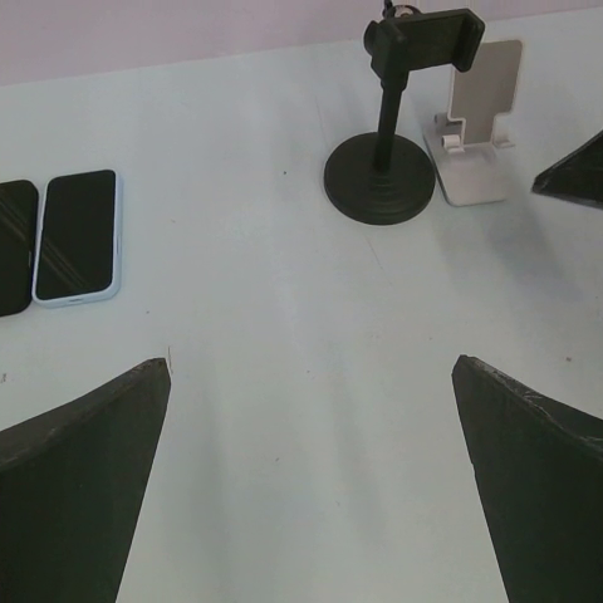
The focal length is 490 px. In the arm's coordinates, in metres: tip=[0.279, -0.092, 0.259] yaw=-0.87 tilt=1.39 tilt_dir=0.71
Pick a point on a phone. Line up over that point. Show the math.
Phone: pixel (77, 266)
Spot straight below the gripper: (319, 490)
Error right in the image ≈ -0.219 m
Error up in the image ≈ 0.189 m
Image right, in the arm's axes = (cos(yaw), sin(yaw)) = (cos(-0.87), sin(-0.87)) = (0.645, -0.764)
Image up, in the arm's axes = (-sin(yaw), cos(yaw)) = (0.764, 0.645)
Move = error right × image right + error up × image up = -0.219 × (0.645, -0.764) + 0.189 × (0.764, 0.645) = (0.003, 0.289) m
Goal = tip + move = (0.279, -0.092) + (0.003, 0.289) = (0.282, 0.197) m
Length of the move = √(0.003² + 0.289²) = 0.289 m
Lined up already (within 0.02 m)? 0.289 ≥ 0.02, so no
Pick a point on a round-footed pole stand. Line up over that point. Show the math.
Round-footed pole stand: pixel (386, 197)
Spot straight below the gripper: (319, 490)
Error right in the image ≈ 0.065 m
Error up in the image ≈ 0.263 m
Image right, in the arm's axes = (cos(yaw), sin(yaw)) = (cos(-0.87), sin(-0.87)) = (0.645, -0.764)
Image up, in the arm's axes = (-sin(yaw), cos(yaw)) = (0.764, 0.645)
Move = error right × image right + error up × image up = 0.065 × (0.645, -0.764) + 0.263 × (0.764, 0.645) = (0.243, 0.120) m
Goal = tip + move = (0.279, -0.092) + (0.243, 0.120) = (0.522, 0.028) m
Length of the move = √(0.243² + 0.120²) = 0.271 m
Lined up already (within 0.02 m)? 0.271 ≥ 0.02, so no
